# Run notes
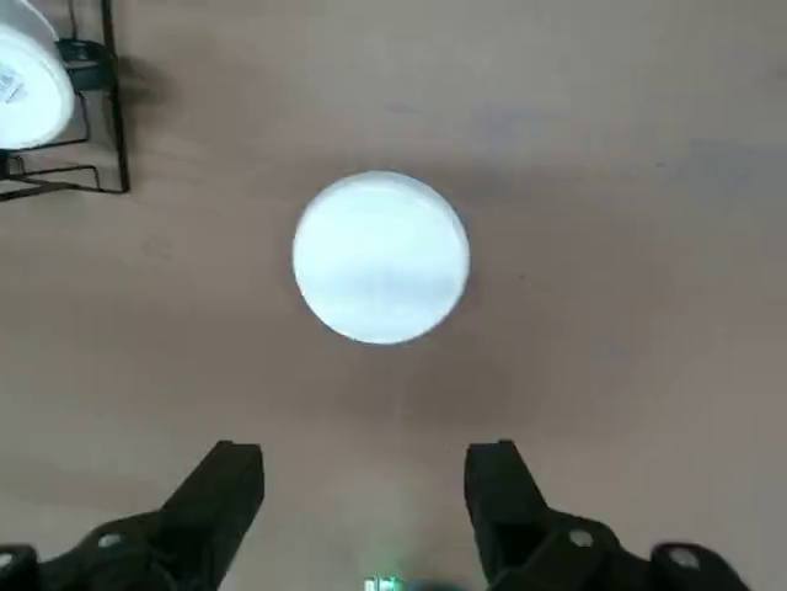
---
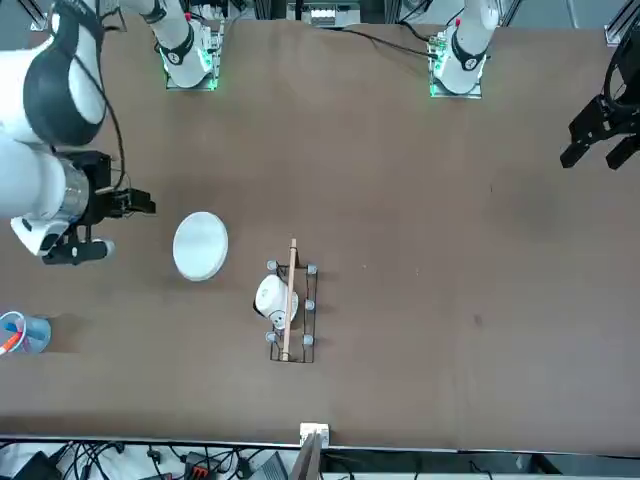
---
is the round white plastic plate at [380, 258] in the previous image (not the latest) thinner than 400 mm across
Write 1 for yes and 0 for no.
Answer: 1
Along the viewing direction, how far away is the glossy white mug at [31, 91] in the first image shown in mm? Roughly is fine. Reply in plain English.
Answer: Approximately 332 mm.
